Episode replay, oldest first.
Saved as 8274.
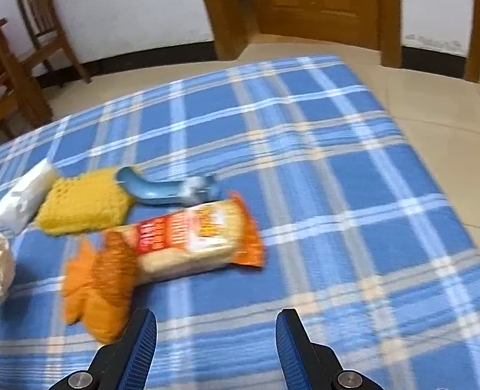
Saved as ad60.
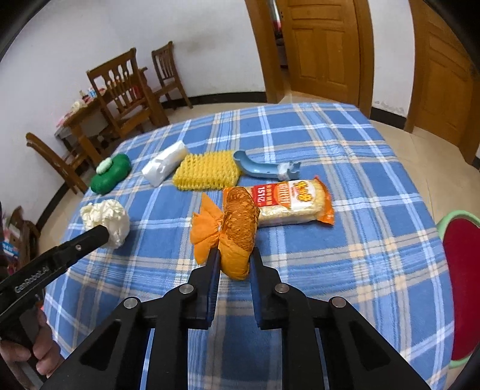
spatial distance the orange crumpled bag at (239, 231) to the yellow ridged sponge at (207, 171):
111mm
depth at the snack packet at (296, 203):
147mm
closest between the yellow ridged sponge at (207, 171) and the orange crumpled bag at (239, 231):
the orange crumpled bag
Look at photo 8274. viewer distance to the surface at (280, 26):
1838mm
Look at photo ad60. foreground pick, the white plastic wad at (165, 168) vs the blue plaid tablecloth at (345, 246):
the blue plaid tablecloth
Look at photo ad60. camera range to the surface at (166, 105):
2155mm
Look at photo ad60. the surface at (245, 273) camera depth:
115mm
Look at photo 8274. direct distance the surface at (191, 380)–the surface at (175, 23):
1896mm
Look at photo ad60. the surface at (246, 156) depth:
200mm
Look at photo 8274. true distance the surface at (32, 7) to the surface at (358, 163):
2383mm
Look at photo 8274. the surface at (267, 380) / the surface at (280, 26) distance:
2057mm
